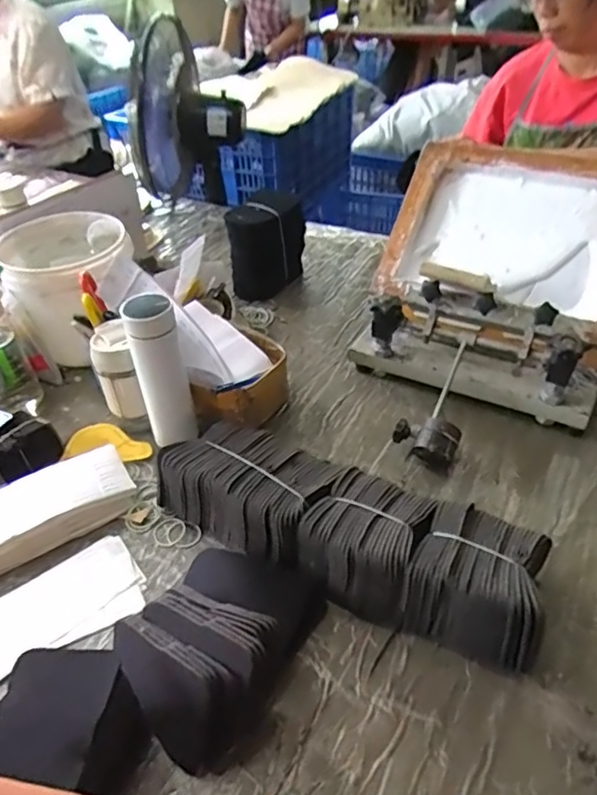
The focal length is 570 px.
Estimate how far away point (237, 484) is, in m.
0.657
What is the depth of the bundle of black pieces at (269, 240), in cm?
110.1
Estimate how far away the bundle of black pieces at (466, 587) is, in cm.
59.4
